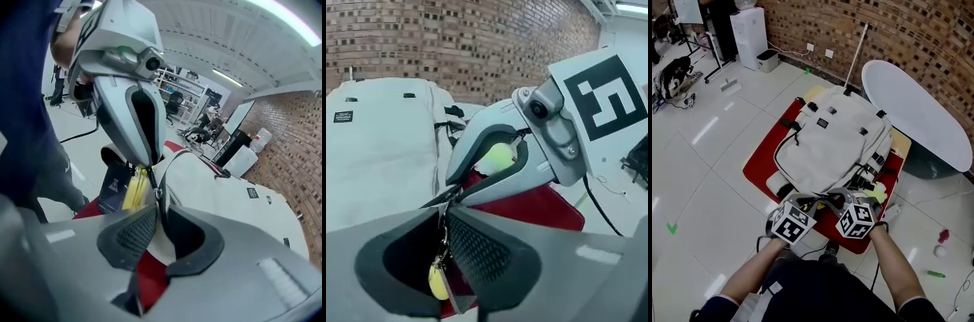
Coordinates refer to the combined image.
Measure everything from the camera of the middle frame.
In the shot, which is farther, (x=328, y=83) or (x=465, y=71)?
(x=465, y=71)

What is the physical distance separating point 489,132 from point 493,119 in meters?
0.015

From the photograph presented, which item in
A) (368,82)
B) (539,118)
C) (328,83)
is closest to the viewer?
(539,118)

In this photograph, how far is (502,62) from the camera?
1461 millimetres

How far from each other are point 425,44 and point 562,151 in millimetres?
1392

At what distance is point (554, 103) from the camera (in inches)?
4.65

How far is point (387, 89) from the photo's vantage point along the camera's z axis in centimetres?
28.6

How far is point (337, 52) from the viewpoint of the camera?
54.2 centimetres

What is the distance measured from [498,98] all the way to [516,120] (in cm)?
174.9

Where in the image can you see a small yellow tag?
[438, 279]

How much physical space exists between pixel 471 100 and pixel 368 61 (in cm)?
112.4

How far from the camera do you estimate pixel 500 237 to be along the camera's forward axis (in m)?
0.074

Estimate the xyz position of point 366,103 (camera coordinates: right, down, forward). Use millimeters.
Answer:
(-279, -134, 246)

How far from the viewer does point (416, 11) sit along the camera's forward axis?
2.363ft

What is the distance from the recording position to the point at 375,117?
23.6 cm

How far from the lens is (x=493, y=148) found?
0.328 m

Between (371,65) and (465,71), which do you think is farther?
(465,71)

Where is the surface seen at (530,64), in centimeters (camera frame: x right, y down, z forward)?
(62.7, -119.3, 168.2)
